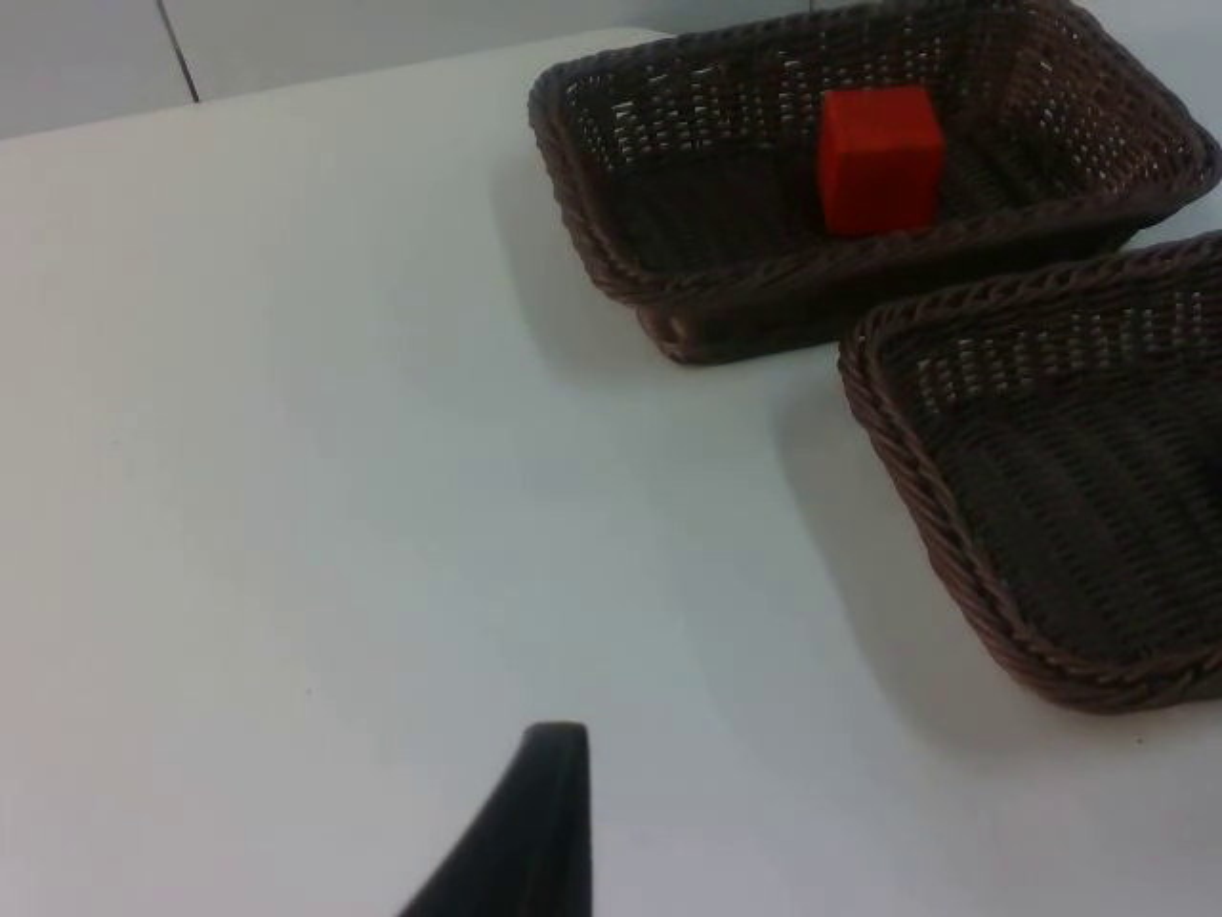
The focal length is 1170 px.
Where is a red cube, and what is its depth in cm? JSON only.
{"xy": [883, 159], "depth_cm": 54.2}
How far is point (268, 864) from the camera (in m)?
0.409
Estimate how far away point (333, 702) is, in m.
0.448
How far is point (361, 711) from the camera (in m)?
0.445
